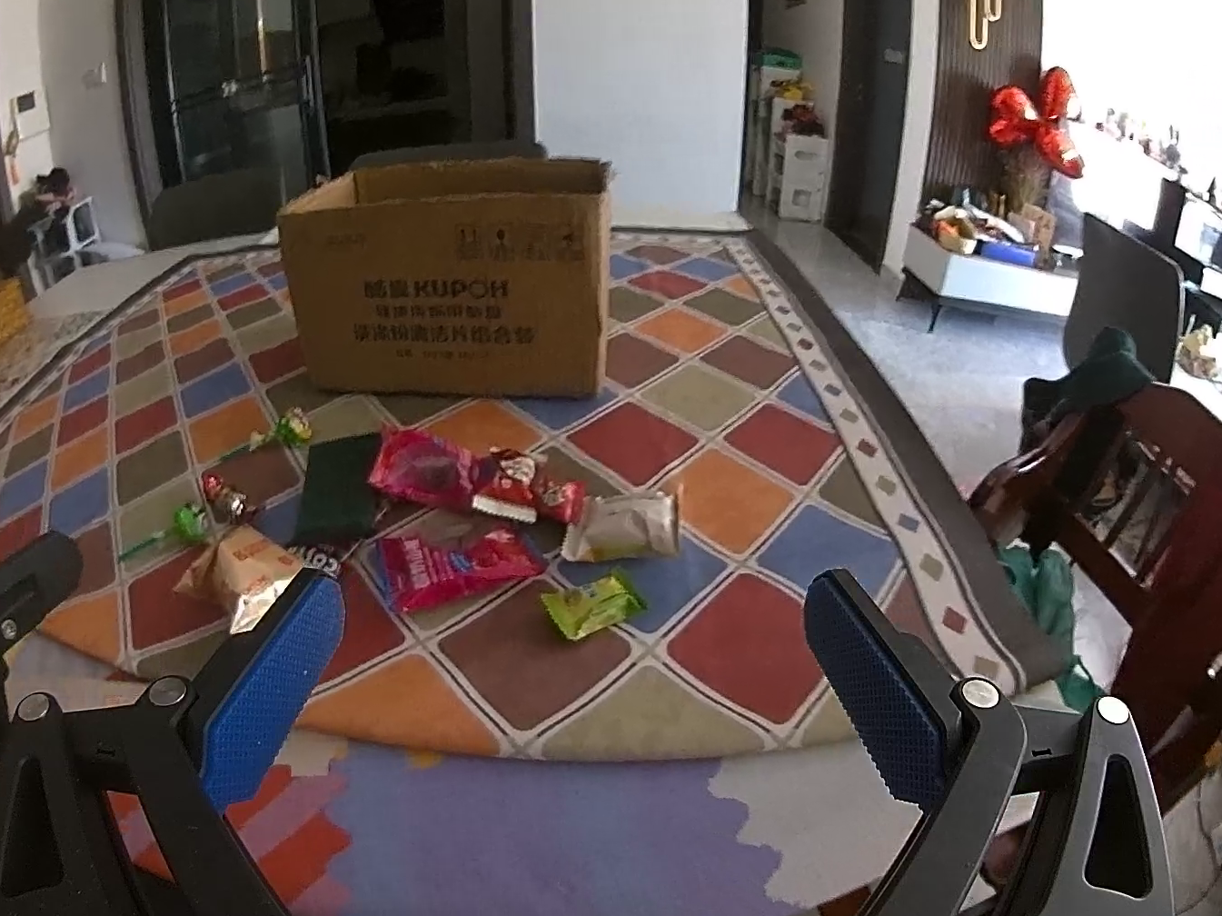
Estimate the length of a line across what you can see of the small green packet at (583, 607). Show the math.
True size ~ 4.0 cm
Endpoints: (552, 621), (632, 587)
Apparent size = sqrt((632 - 552)**2 + (621 - 587)**2) = 87 px
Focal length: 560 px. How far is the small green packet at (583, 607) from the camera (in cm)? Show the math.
Distance from the camera = focal length * true size / apparent size = 560 * 4.0 / 87 = 25.7 cm
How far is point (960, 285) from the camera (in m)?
1.95
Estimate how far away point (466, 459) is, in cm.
32.3
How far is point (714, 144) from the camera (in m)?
1.47
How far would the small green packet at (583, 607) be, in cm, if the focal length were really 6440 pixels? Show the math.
Distance from the camera = focal length * true size / apparent size = 6440 * 4.0 / 87 = 296.1 cm
